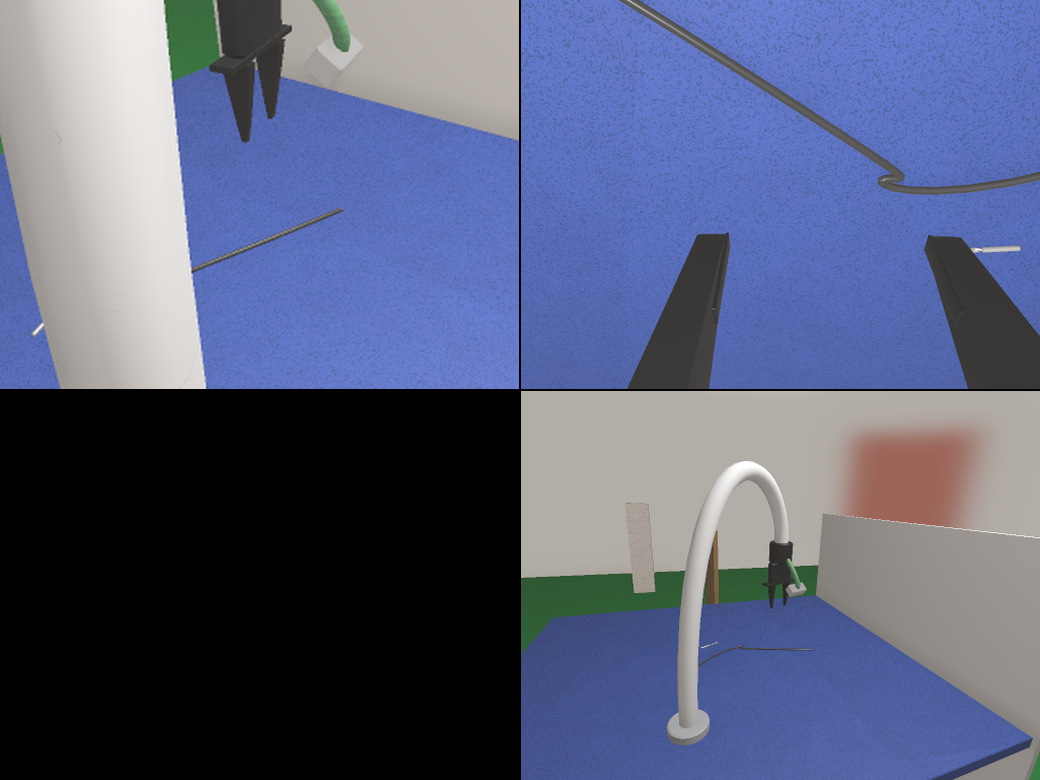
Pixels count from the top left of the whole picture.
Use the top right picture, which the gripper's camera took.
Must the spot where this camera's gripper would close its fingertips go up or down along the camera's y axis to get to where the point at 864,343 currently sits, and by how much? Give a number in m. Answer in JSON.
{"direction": "down", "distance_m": 0.155}

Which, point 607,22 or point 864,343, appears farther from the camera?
point 864,343

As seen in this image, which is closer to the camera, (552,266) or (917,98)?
(917,98)

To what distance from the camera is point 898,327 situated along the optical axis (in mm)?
417

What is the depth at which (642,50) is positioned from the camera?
9.52 inches

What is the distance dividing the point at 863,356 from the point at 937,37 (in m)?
0.358

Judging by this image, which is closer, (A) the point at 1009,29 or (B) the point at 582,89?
(A) the point at 1009,29

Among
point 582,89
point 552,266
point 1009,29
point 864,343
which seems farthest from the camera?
point 864,343

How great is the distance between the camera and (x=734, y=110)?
0.265 m

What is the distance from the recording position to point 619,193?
0.313 m

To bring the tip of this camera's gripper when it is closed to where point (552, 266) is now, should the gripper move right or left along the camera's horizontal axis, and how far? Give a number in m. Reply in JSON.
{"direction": "left", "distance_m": 0.224}

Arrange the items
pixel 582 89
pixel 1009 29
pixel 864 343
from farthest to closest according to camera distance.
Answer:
1. pixel 864 343
2. pixel 582 89
3. pixel 1009 29

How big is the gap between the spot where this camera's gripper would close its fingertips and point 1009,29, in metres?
0.213

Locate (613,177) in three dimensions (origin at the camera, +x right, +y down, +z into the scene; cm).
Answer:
(-12.8, -1.3, 30.3)

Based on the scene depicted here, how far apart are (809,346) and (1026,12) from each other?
1.208 feet

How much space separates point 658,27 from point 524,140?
0.137 m

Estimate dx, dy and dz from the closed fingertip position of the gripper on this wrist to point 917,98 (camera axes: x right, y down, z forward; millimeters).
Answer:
(78, -73, 167)

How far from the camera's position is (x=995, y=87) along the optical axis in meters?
0.250

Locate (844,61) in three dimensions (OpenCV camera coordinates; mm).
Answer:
(40, -82, 242)

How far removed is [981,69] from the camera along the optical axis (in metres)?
0.243

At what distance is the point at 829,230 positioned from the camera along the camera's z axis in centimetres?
33.2

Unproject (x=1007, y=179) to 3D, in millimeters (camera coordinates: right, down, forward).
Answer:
(167, -10, 291)

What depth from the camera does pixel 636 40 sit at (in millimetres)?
238

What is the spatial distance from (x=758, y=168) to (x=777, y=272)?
0.385 feet

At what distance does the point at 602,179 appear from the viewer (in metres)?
0.304

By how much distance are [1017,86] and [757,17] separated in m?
0.168

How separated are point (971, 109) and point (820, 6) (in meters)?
0.121
